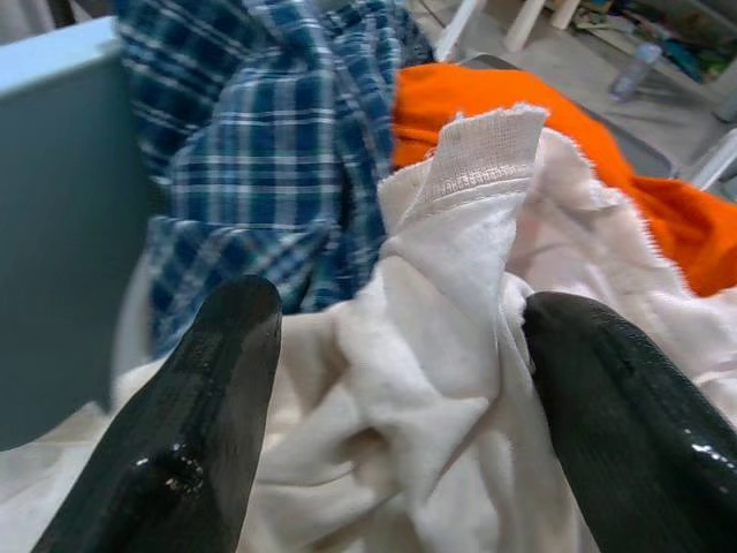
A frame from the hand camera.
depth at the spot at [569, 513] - 8.5 centimeters.
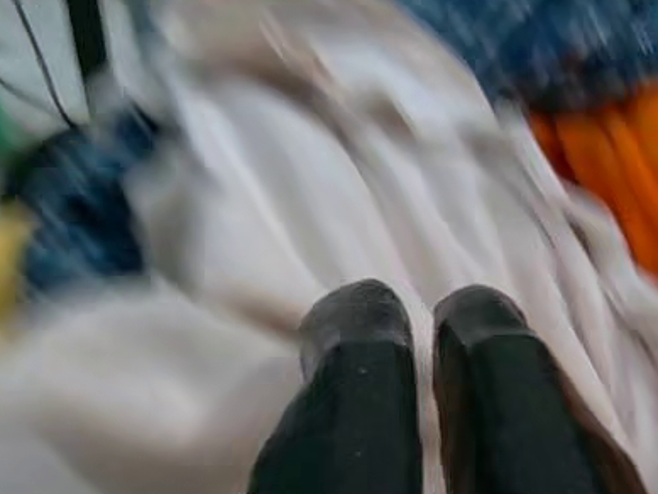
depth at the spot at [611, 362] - 13.8 centimeters.
